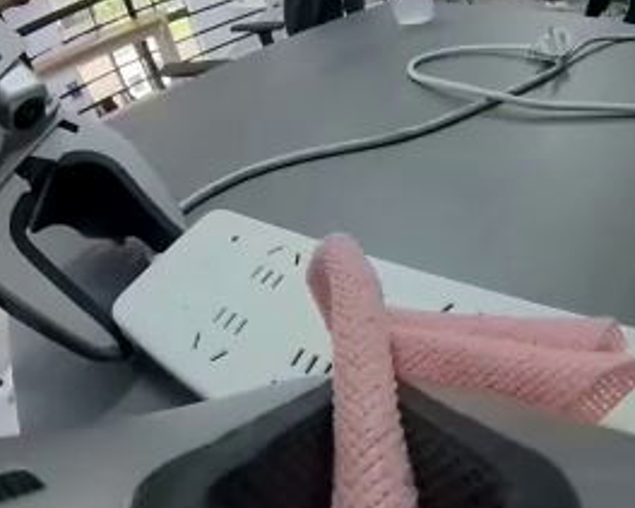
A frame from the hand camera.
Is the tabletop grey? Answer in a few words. Yes, it is grey
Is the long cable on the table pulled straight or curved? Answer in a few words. Curved, with a loop
Which sits in front relative to the camera, the pink cloth at (378, 326) or the surface at (383, 128)? pink cloth at (378, 326)
Measure the straight-line distance from the surface at (503, 13) to the white power strip at (227, 292). I need it in millimetres. 640
distance from camera to the white power strip at (227, 292)? I need it in millimetres. 167
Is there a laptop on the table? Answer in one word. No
